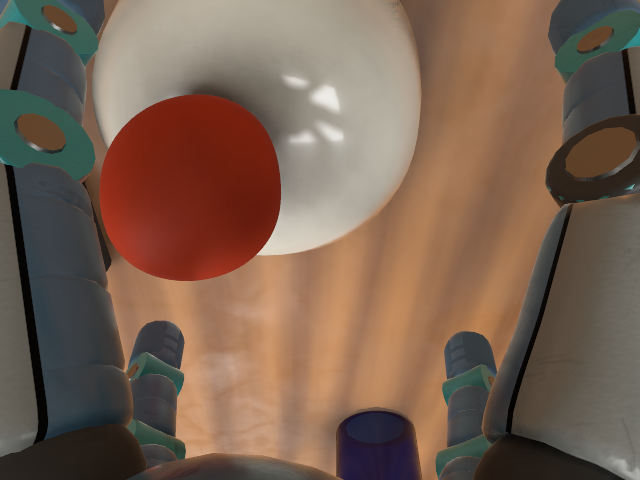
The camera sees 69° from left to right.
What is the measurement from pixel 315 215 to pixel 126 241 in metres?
0.076

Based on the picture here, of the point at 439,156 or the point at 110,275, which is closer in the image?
the point at 439,156

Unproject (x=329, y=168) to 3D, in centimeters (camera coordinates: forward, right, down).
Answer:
(16.4, 0.3, -2.5)

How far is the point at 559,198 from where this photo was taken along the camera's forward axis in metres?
0.061

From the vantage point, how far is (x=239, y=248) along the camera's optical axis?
12.9 centimetres

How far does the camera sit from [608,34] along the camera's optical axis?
7.4 cm

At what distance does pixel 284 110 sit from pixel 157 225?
0.059m

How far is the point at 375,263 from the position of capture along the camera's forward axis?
0.272 meters

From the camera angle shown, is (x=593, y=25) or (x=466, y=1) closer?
(x=593, y=25)

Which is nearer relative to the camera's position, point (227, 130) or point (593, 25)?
point (593, 25)

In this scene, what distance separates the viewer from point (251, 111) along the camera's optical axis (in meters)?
0.151

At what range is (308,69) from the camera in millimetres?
146

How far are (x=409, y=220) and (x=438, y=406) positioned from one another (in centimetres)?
18.9

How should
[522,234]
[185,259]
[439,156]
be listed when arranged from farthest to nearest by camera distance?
1. [522,234]
2. [439,156]
3. [185,259]

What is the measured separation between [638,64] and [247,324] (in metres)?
0.273

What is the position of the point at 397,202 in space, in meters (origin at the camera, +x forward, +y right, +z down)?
(0.245, 0.041, -0.020)

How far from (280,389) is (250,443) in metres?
0.091

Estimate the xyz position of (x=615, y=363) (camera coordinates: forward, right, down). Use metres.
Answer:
(0.045, 0.029, 0.012)

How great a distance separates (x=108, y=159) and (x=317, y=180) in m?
0.070

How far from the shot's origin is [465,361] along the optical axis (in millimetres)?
144

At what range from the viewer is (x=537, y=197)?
0.241 metres

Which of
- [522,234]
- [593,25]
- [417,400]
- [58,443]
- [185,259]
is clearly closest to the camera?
[58,443]

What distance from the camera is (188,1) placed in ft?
0.459
